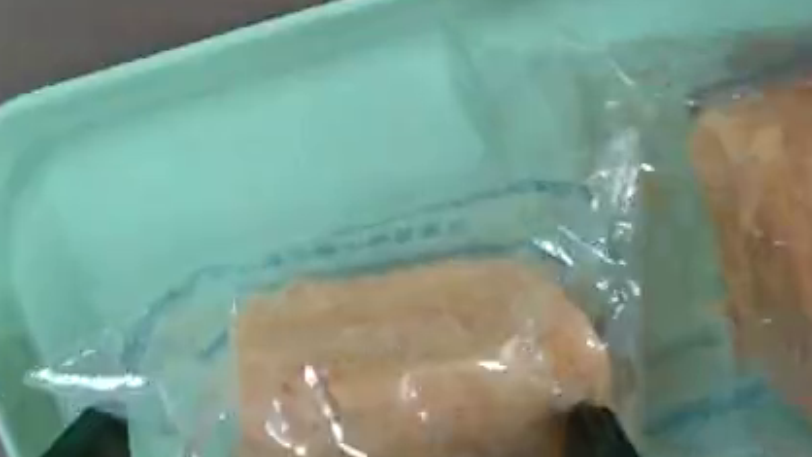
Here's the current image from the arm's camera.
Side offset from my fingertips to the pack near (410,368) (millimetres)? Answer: It's 12 mm to the right.
